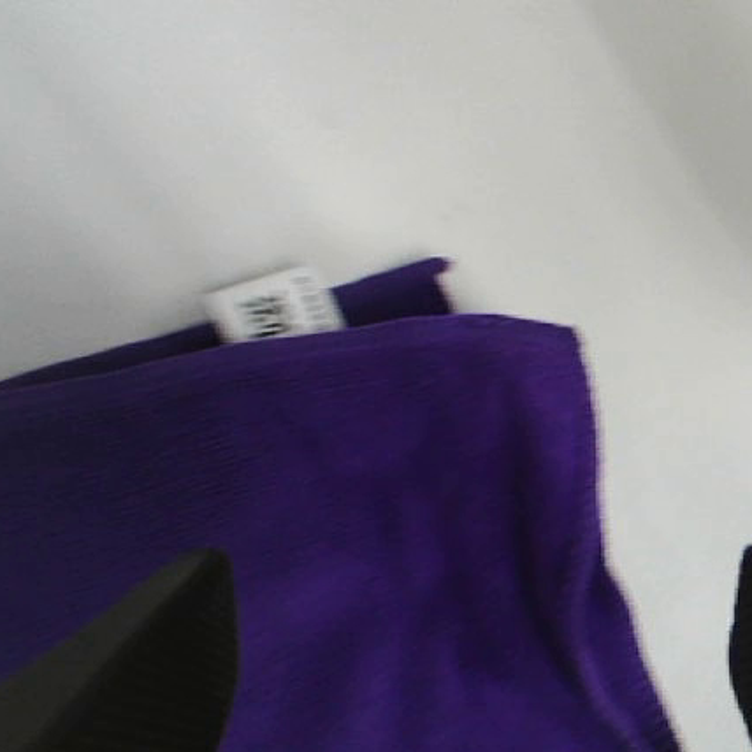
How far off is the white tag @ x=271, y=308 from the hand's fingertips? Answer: ~111 millimeters
